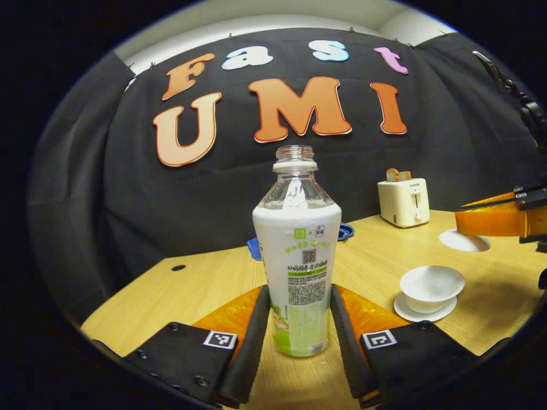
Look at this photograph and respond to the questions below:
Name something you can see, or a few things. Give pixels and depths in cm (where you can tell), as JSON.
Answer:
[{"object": "open teacup", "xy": [431, 286]}, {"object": "worktop", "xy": [196, 285], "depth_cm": 35.5}, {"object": "water bottle", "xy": [297, 250]}]

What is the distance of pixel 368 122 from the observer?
0.549m

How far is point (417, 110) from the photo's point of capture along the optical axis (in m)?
0.484

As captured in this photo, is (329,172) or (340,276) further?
(329,172)

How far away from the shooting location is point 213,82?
1.655 feet

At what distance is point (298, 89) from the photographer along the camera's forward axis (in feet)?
1.673

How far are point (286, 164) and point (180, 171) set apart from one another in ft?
1.764

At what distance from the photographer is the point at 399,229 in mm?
431

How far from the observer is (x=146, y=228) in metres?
0.549

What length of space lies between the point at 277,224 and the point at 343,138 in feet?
1.904

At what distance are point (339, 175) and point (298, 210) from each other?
21.22 inches

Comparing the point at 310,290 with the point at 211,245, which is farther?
the point at 211,245

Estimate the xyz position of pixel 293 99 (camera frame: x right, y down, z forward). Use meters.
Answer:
(0.054, -0.399, 0.510)

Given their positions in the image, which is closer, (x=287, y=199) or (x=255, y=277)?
(x=287, y=199)

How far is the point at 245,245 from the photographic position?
0.602 metres

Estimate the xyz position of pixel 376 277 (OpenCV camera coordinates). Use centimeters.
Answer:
(16.6, 13.7, 24.4)

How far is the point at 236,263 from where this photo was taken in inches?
17.99

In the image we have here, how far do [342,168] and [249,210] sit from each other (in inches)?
13.64
